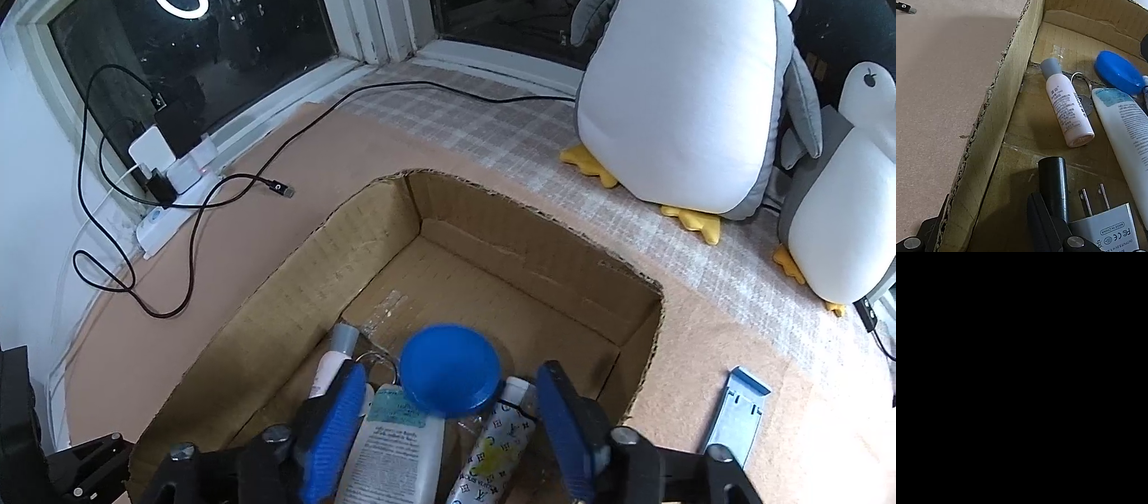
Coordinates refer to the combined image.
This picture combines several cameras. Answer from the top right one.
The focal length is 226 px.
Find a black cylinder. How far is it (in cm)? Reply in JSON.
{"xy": [1053, 180], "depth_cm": 11.9}
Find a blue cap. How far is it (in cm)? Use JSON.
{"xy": [1119, 72], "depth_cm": 16.4}
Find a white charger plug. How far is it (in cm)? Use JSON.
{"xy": [1108, 228], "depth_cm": 10.0}
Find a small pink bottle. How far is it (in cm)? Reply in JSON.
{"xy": [1066, 107], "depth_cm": 14.3}
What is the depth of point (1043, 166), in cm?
12.5
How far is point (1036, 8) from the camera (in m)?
0.165
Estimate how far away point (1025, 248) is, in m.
0.116
